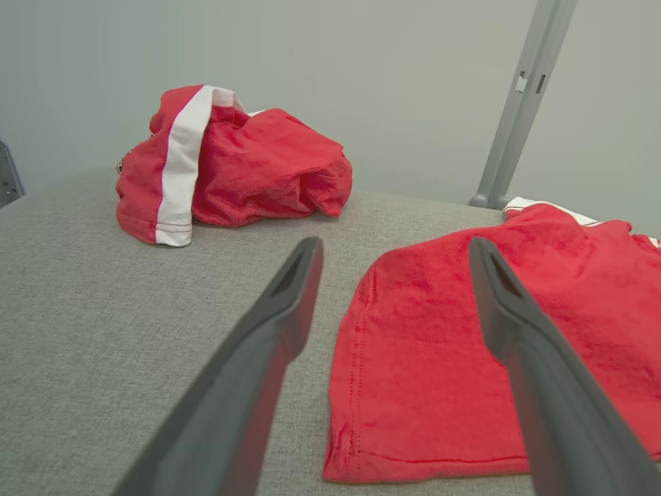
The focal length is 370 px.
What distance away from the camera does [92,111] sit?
2.249 feet

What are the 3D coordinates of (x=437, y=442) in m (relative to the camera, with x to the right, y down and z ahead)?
(0.055, 0.101, 0.188)

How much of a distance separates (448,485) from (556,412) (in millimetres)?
145

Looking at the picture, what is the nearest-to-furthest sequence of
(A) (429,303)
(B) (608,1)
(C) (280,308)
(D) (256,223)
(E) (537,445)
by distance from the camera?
1. (E) (537,445)
2. (C) (280,308)
3. (A) (429,303)
4. (D) (256,223)
5. (B) (608,1)

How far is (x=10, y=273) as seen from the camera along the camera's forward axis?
0.280 meters

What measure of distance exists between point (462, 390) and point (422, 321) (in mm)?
49

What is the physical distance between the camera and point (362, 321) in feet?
0.812

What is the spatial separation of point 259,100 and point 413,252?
503 millimetres

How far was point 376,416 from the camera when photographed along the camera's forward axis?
0.653 feet

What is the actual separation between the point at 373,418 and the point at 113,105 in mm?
712

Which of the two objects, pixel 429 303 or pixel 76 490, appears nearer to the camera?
pixel 76 490

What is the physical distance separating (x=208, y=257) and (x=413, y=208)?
8.64 inches

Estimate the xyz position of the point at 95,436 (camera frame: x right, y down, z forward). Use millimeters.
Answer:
(-112, 90, 191)

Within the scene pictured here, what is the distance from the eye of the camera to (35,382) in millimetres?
212

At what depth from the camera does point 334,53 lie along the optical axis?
590 millimetres

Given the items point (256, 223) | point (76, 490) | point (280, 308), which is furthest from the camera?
point (256, 223)

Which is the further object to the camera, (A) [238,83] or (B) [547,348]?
(A) [238,83]

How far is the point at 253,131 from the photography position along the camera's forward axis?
346mm

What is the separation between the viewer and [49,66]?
0.643m

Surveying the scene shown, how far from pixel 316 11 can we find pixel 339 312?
20.11 inches

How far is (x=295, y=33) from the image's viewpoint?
583 mm

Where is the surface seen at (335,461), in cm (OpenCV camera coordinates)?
(0.3, 10.1, 17.9)

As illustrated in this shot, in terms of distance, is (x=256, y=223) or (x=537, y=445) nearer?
(x=537, y=445)
